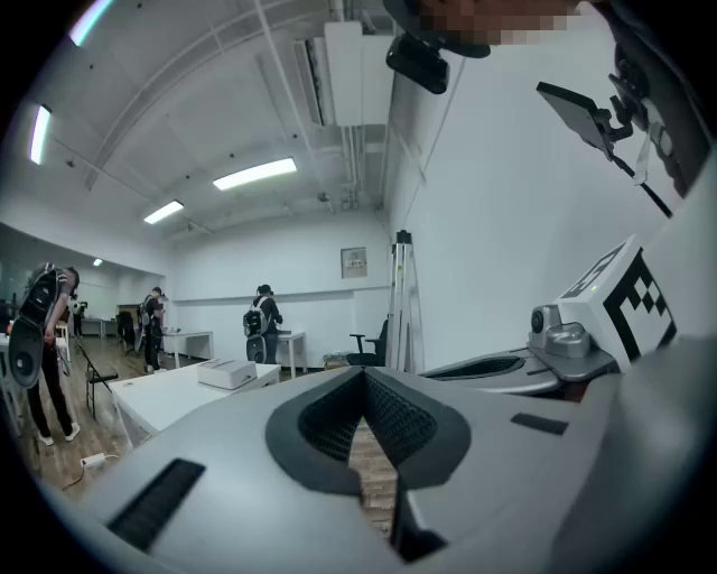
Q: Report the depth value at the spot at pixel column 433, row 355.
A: 141.1 centimetres
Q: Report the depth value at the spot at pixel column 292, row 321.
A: 299.7 centimetres
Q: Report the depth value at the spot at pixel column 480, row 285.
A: 74.6 centimetres
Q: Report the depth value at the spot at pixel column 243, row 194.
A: 258.8 centimetres
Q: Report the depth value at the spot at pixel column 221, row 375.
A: 57.0 centimetres
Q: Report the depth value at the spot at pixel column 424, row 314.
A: 161.7 centimetres
